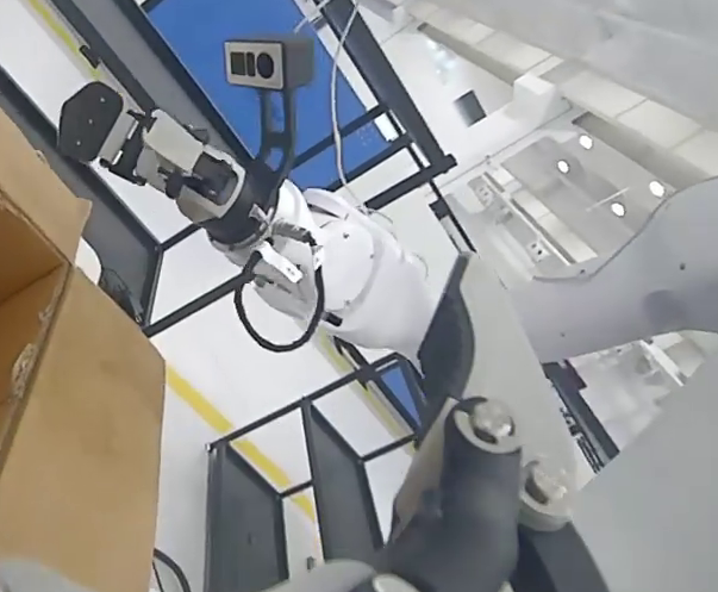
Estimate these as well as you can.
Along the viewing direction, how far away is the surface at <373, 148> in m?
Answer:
3.49 meters
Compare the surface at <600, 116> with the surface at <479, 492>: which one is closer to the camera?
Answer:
the surface at <479, 492>
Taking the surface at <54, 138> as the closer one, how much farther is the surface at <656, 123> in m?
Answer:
4.44 meters
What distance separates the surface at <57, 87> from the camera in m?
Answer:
2.28 meters
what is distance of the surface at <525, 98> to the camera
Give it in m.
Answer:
5.57 meters
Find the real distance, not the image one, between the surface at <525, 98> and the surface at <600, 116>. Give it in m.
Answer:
0.68 meters
